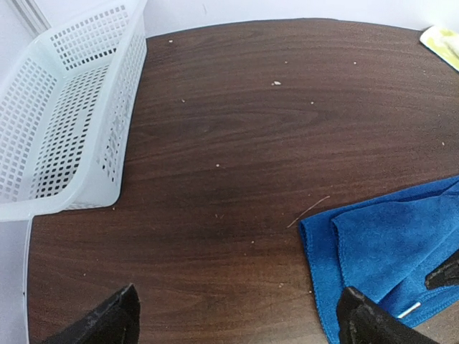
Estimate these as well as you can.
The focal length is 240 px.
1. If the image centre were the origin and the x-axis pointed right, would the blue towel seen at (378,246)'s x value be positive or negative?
positive
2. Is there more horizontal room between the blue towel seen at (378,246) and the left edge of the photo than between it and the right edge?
yes
